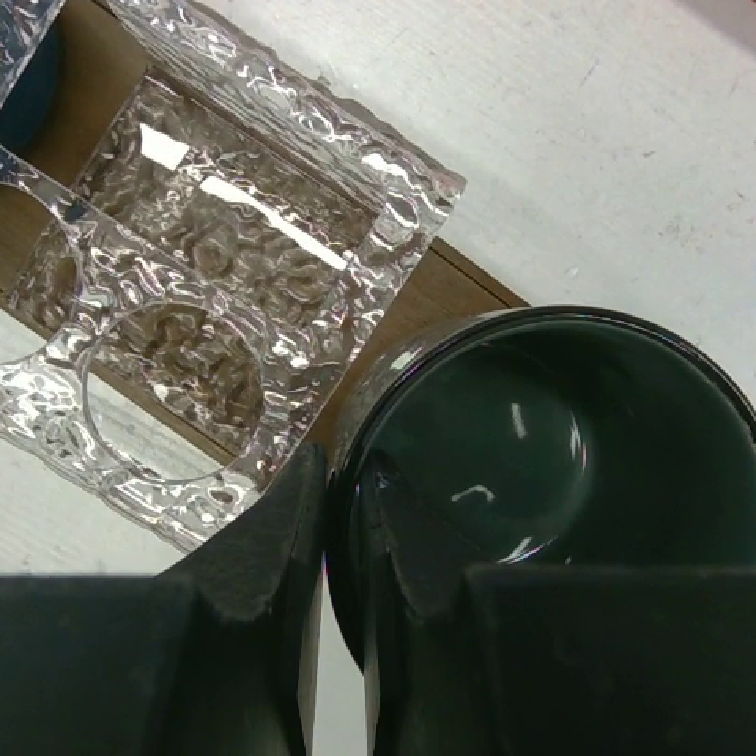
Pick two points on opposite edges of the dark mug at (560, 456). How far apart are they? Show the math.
Physical span ~ 8.2 cm
Opposite edges: (331, 506), (755, 415)
Apparent span = sqrt((755 - 331)**2 + (506 - 415)**2) = 434 px
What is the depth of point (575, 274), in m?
0.248
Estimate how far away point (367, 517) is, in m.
0.105
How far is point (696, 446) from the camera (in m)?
0.141
